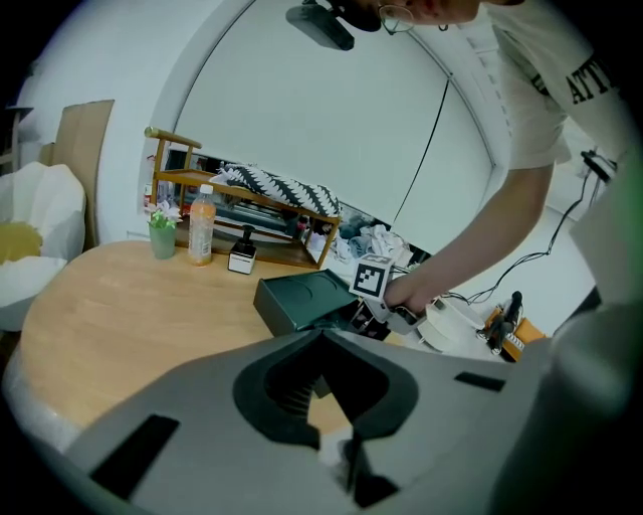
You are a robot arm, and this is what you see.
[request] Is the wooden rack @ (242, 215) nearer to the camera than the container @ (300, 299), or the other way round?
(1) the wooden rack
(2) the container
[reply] (2) the container
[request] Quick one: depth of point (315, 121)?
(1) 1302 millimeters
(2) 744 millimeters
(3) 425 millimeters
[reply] (2) 744 millimeters
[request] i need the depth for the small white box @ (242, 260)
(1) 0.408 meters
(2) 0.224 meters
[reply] (1) 0.408 meters
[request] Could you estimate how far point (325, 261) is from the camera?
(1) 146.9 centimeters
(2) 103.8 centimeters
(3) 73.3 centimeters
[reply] (2) 103.8 centimeters
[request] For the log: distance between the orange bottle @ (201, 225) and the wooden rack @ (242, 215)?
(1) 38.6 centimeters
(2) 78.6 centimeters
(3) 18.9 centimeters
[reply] (2) 78.6 centimeters
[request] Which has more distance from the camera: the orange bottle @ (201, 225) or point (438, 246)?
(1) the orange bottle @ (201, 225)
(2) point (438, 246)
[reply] (2) point (438, 246)
